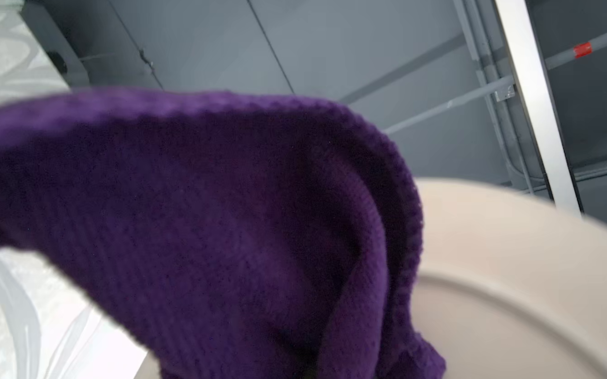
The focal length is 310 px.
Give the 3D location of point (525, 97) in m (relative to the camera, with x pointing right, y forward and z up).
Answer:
(0.892, 1.138, 0.346)

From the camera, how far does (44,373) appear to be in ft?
1.745

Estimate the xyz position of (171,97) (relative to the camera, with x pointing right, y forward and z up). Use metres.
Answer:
(-0.022, 0.054, 0.014)

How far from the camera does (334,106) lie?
0.239 feet

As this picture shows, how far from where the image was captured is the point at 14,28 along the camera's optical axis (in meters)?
0.613

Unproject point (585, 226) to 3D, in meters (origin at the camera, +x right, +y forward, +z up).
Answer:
(0.096, 0.093, -0.012)

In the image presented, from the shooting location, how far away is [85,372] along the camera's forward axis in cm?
56.7

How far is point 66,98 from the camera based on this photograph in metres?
0.051

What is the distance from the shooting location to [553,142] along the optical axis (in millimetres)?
1144

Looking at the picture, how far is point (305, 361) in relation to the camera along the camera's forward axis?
9.3 cm

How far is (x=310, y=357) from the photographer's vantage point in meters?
0.094

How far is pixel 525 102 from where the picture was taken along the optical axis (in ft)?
3.759
